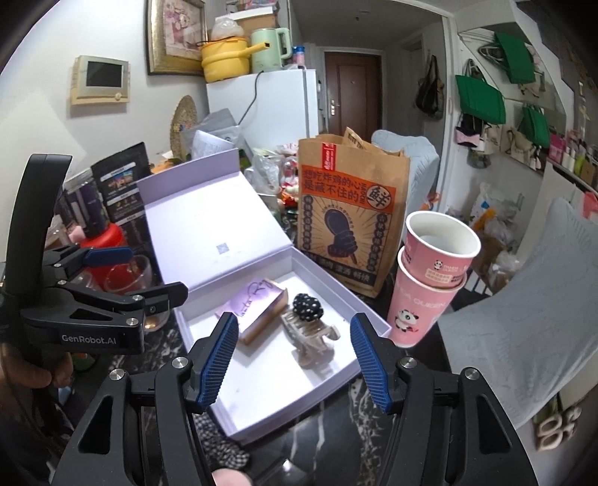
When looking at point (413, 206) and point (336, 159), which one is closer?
point (336, 159)

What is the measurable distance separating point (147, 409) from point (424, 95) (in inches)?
97.04

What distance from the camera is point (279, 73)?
0.770 meters

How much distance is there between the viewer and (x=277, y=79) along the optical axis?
0.788m

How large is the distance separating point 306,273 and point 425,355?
0.234m

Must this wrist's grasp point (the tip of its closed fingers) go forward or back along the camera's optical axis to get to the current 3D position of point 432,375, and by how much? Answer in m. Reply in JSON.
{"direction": "back", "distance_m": 0.063}

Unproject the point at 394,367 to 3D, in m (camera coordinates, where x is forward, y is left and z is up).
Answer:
(0.076, -0.039, -0.044)

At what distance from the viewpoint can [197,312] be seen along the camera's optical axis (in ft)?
1.131

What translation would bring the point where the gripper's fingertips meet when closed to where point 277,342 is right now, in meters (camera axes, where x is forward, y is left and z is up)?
(0.179, 0.025, -0.087)

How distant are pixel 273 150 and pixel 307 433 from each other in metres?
1.045

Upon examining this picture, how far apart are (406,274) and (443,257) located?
0.160 feet

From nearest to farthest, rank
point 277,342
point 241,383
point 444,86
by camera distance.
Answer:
point 241,383 → point 277,342 → point 444,86

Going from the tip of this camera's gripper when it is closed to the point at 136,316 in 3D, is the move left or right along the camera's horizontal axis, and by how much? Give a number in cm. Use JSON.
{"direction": "left", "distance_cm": 8.8}

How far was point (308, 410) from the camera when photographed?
229 millimetres

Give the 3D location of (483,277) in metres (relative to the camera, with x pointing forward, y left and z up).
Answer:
(1.197, -1.311, -0.152)

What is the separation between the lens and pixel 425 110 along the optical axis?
59.26 inches

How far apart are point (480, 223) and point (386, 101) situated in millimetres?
2610

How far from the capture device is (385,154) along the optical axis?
236 mm

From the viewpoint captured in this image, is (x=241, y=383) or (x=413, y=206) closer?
(x=241, y=383)

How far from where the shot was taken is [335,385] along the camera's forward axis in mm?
236

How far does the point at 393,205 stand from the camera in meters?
0.269

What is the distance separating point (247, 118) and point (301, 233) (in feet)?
2.681

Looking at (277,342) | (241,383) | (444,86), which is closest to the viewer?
(241,383)

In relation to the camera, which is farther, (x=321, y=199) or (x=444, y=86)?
(x=444, y=86)

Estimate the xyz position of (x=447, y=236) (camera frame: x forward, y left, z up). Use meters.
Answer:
(0.227, -0.179, 0.022)

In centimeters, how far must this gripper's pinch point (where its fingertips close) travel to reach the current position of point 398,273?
16.1

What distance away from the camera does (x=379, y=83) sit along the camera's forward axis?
9.199 ft
